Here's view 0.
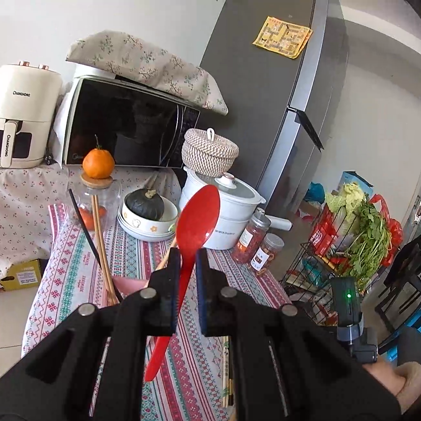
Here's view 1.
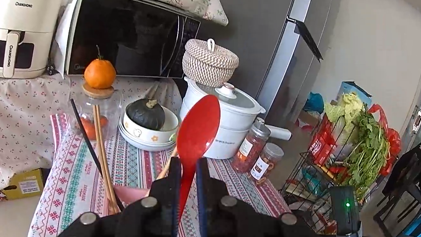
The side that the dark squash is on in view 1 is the left.
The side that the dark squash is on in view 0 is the left.
